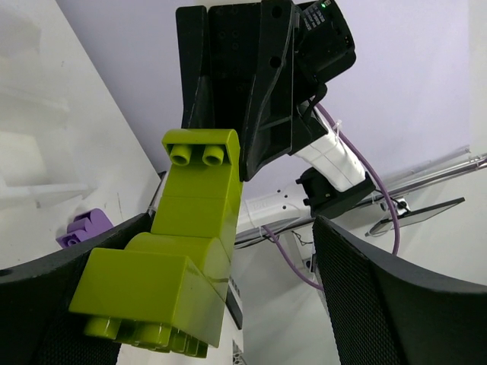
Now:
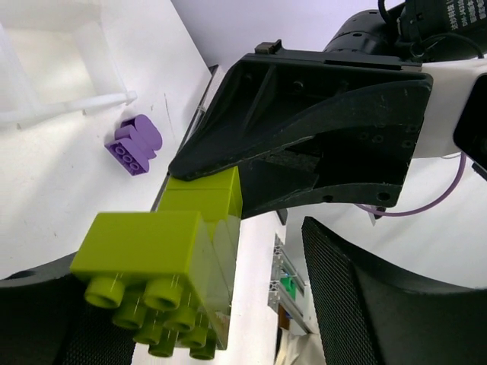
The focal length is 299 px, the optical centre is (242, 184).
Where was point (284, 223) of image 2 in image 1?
[240, 328]
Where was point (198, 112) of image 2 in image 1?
[149, 212]
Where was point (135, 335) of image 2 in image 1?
on the gripper
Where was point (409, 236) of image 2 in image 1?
hidden
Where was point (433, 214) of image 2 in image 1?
hidden
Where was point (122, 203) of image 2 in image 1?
hidden
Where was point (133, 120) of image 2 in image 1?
[88, 213]
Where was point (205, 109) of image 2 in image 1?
[155, 209]
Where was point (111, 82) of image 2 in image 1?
[69, 177]
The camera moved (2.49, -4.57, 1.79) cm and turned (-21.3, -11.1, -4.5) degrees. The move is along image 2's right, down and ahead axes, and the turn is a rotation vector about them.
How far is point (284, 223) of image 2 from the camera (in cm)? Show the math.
Match in image 1: (240, 328)
Lens distortion: small
Without the rotation = (240, 328) rotated by (21.3, 11.1, 4.5) degrees = (290, 210)
Disparity in y = 210 - 223 = -13 px
Pixels from centre = 210 - 184 = 26 px
Depth = (focal length × move down - pixels from centre × move ahead) / disparity = (299 × (-4.57) - 26 × 1.79) / (-13) = (-1366.43 - 46.54) / (-13) = -1412.97 / (-13) = 108.7 cm
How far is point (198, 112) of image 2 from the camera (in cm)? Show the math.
Match in image 1: (149, 212)
Lens distortion: small
Without the rotation = (149, 212) rotated by (21.3, 11.1, 4.5) degrees = (210, 94)
Disparity in y = 94 - 112 = -18 px
Pixels from centre = 94 - 184 = -90 px
Depth = (focal length × move down - pixels from centre × move ahead) / disparity = (299 × (-4.57) - (-90) × 1.79) / (-18) = (-1366.43 - (-161.1)) / (-18) = -1205.33 / (-18) = 67.0 cm
